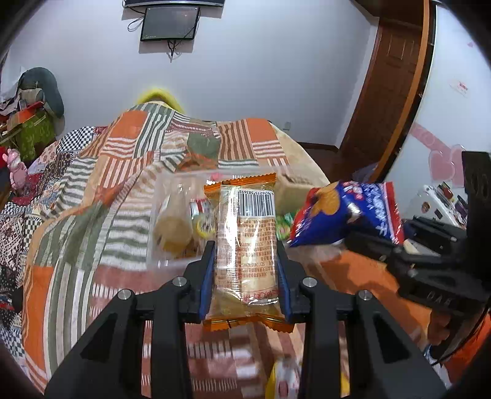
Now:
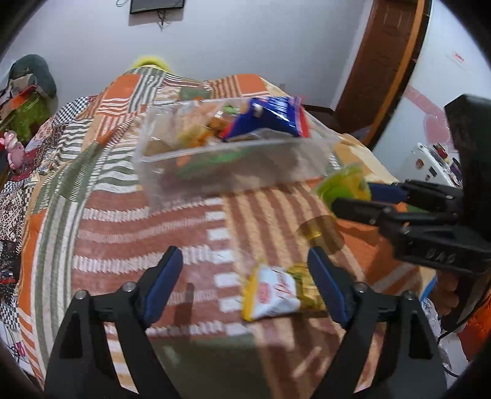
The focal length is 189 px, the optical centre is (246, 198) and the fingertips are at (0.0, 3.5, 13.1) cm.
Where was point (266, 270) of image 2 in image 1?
[284, 369]
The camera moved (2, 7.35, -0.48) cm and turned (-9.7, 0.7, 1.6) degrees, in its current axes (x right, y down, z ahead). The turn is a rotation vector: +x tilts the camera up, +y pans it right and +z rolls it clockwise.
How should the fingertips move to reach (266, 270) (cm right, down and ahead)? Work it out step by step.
Match in image 1: (284, 369)
Lens distortion: too large to triangulate
Depth by eye: about 14.4 cm
Right of the camera: about 1.6 cm
Down from the camera: about 5.8 cm
From the fingertips = (right, down, depth) - fingertips = (1.6, 5.8, 14.4) - (0.0, 3.5, 13.1) = (1.6, 2.3, 1.3) cm
Between the fingers? no
